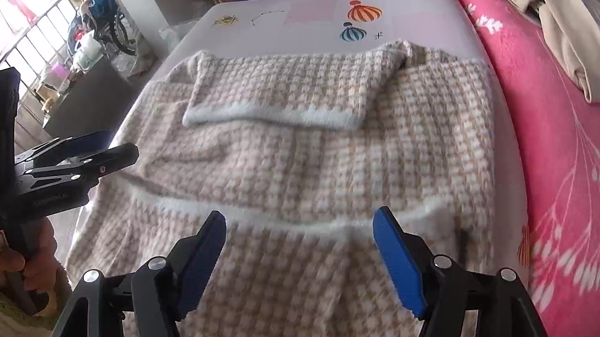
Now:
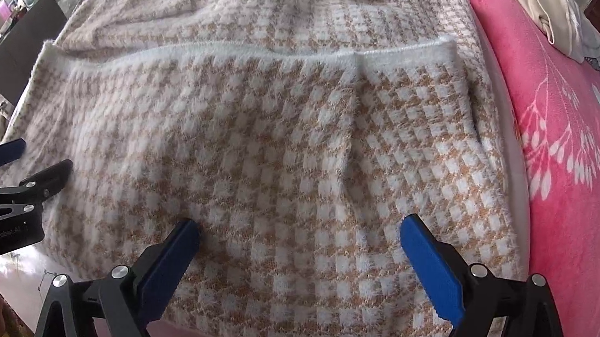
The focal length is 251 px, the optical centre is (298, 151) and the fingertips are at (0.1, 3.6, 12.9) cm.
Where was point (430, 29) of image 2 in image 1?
[438, 160]
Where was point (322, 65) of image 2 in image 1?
[318, 237]
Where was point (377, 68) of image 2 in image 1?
[366, 237]
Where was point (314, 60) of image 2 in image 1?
[312, 233]
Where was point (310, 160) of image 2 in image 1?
[310, 302]
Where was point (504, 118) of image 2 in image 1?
[506, 244]
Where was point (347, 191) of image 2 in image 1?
[334, 327]
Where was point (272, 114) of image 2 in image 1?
[282, 270]
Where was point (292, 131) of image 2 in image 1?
[298, 282]
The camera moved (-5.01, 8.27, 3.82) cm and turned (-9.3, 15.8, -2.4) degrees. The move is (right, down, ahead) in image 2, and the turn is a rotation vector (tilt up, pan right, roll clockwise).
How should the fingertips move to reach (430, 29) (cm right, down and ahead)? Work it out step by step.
In image 1: (438, 160)
Lens distortion: too large to triangulate
Depth by eye ≈ 17.2 cm
Right of the camera ≈ 11.1 cm
Down from the camera ≈ -10.2 cm
Offset = (right, down, depth) - fingertips = (11.1, -10.2, 17.2) - (0.1, 3.6, 12.9) = (11.0, -13.8, 4.3) cm
If I closed now, would that point be between the fingertips? no
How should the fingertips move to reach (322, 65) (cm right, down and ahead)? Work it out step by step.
In image 1: (318, 237)
Lens distortion: small
Without the rotation = (318, 237) rotated by (9.3, -15.8, 2.4) degrees = (246, 194)
Disparity in y = 194 - 65 = 129 px
Pixels from centre = 194 - 151 = 43 px
Depth = (focal length * move down - pixels from centre * move ahead) / disparity = (251 * 8.27 - 43 * 3.82) / 129 = (2075.77 - 164.26) / 129 = 1911.51 / 129 = 14.8 cm
Right of the camera ≈ 1.5 cm
Down from the camera ≈ -5.4 cm
Offset = (right, down, depth) - fingertips = (1.5, -5.4, 14.8) - (0.1, 3.6, 12.9) = (1.4, -9.0, 1.9) cm
If I closed now, would that point be between the fingertips? no
